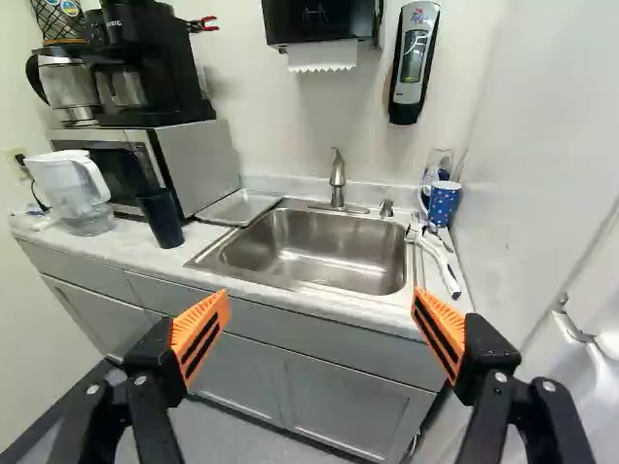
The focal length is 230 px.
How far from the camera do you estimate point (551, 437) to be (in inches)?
2.90

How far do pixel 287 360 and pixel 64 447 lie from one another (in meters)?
0.629

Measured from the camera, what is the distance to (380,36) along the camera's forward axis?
0.651 m

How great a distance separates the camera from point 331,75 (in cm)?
80.0

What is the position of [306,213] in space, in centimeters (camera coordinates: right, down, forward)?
(-1.1, -7.0, 89.7)

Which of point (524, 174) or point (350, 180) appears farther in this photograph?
point (350, 180)

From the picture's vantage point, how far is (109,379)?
1.161m

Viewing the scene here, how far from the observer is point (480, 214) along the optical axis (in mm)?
520

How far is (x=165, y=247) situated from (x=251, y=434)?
0.817m

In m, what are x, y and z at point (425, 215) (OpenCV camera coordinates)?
(0.413, -0.058, 0.807)

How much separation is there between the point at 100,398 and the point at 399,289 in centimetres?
53.2

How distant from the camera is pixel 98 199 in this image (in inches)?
29.55

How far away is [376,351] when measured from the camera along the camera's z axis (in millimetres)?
501

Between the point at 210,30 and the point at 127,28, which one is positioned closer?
the point at 127,28

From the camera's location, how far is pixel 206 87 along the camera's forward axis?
3.144 ft

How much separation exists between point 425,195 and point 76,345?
5.440ft

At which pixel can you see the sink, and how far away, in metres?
(291,265), 0.917 metres

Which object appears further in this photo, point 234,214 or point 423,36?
point 234,214
